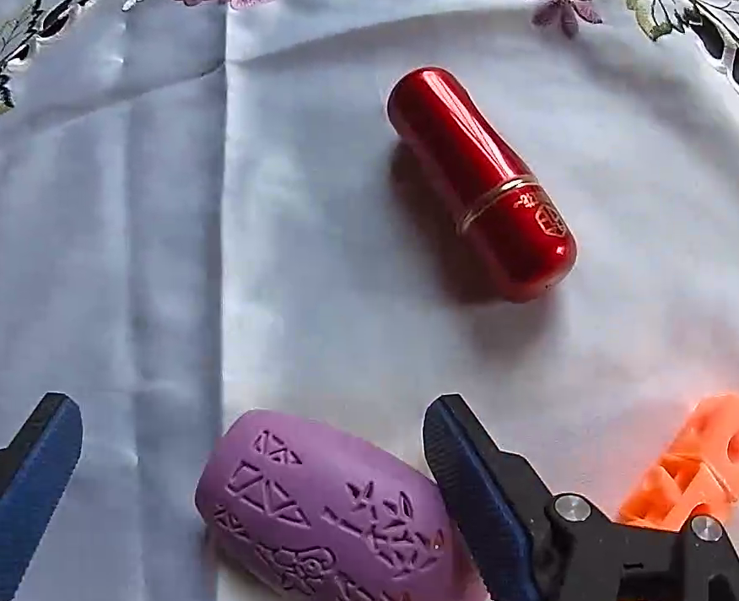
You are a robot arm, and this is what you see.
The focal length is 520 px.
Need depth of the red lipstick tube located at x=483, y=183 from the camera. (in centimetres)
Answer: About 13.0 cm
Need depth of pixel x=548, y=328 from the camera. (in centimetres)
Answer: About 13.8 cm
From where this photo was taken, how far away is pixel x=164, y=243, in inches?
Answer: About 6.2 in
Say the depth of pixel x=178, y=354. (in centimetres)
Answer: About 14.7 cm
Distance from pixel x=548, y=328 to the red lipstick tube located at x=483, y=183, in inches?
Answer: About 1.7 in
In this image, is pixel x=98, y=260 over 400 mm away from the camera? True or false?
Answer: False
